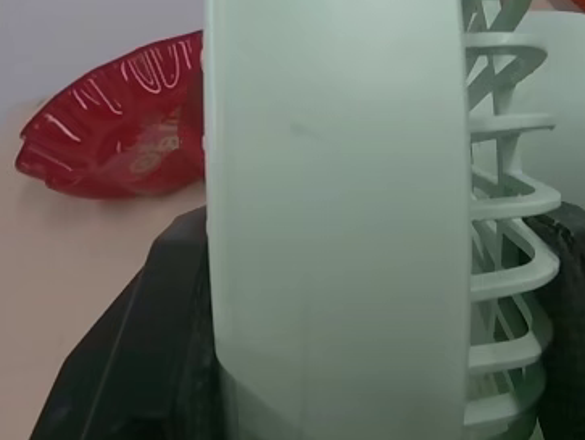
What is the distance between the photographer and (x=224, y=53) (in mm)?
61

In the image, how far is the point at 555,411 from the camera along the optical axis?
0.234ft

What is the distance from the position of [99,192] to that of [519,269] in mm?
397

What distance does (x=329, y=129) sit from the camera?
5.9 centimetres

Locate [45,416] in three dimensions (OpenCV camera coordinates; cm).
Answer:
(-2.2, 1.7, 5.9)

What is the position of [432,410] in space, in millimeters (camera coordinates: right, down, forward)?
(13, 18, 61)

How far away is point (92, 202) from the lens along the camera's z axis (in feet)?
1.53

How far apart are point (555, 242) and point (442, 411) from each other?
25 mm

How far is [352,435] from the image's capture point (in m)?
0.06

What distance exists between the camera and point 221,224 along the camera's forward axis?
0.196 feet

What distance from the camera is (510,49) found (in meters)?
0.07

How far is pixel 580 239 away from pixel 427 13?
3.1 cm

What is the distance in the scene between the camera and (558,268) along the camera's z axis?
69 millimetres

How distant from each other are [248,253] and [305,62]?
1.9 centimetres

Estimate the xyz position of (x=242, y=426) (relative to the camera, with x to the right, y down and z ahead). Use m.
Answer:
(-0.005, 0.020, 0.063)

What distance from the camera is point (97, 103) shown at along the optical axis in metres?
0.55
